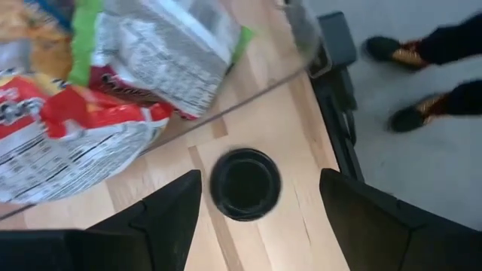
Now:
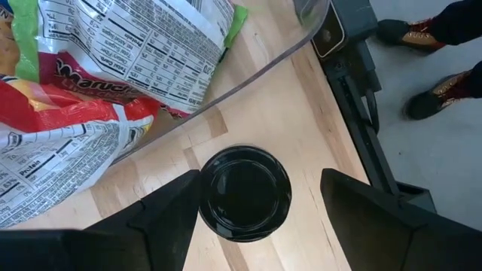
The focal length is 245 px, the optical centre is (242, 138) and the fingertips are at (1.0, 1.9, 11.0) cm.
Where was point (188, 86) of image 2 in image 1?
[199, 95]
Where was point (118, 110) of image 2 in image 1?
[146, 112]
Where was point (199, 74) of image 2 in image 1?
[209, 86]
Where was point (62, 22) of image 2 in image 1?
[110, 43]
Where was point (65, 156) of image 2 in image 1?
[105, 147]
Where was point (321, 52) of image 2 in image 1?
[312, 73]
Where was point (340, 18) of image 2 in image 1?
[327, 49]
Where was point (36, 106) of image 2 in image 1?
[89, 108]
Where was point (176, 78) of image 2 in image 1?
[191, 89]
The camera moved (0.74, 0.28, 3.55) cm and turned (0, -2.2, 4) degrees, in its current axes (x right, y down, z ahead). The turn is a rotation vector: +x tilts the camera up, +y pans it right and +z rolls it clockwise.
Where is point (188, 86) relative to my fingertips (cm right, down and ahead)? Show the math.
Match in image 1: (199, 95)
Lens distortion: small
Corrected for the turn = (199, 95) rotated by (0, 2.2, -4) degrees = (206, 98)
Disparity in x = 206 - 188 = 18 px
Pixels from centre = 206 - 242 = -36 px
Depth = (focal length * move right - pixels from centre * move ahead) / disparity = (245 * 0.74 - (-36) * 3.55) / 18 = (181.3 - (-127.8)) / 18 = 309.1 / 18 = 17.2 cm
Right of the camera = (x - centre x) * depth / focal length = (188 - 242) * 17.2 / 245 = -3.8 cm
Down from the camera = (y - centre y) * depth / focal length = (86 - 138) * 17.2 / 245 = -3.7 cm
From the fingertips = (right, down, depth) - fingertips = (-3.8, -3.7, 17.2) - (1.0, 1.9, 11.0) = (-4.8, -5.6, 6.2) cm
Between the fingers? no
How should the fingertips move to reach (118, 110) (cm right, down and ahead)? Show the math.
Match in image 1: (146, 112)
Lens distortion: small
Corrected for the turn = (146, 112) rotated by (0, 2.2, -4) degrees = (155, 119)
Disparity in x = 155 - 118 = 37 px
Pixels from centre = 155 - 242 = -87 px
Depth = (focal length * move right - pixels from centre * move ahead) / disparity = (245 * 0.74 - (-87) * 3.55) / 37 = (181.3 - (-308.85)) / 37 = 490.15 / 37 = 13.2 cm
Right of the camera = (x - centre x) * depth / focal length = (118 - 242) * 13.2 / 245 = -6.7 cm
Down from the camera = (y - centre y) * depth / focal length = (110 - 138) * 13.2 / 245 = -1.5 cm
From the fingertips = (right, down, depth) - fingertips = (-6.7, -1.5, 13.2) - (1.0, 1.9, 11.0) = (-7.7, -3.4, 2.2) cm
Between the fingers? no
